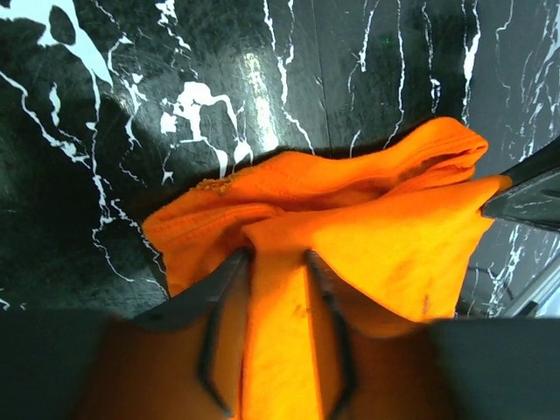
Depth estimate for the point at (143, 398), please. Give it in inches. Digits only. -> 1.6
How far away from the viewer does the point at (300, 224) sit? Give it in inches. Digits only. -> 5.9
Range to the point at (11, 195)? Give it in inches. Digits only. -> 4.2
How much distance separates the camera from the point at (538, 259)? Give it in inches. Digits only. -> 18.8
Is the point at (458, 42) more in the foreground than the point at (219, 337)? Reply YES or NO. -> NO.
Work out how far the point at (483, 58) is from the camera's viewpoint. Give it in inches. Digits only. -> 9.0
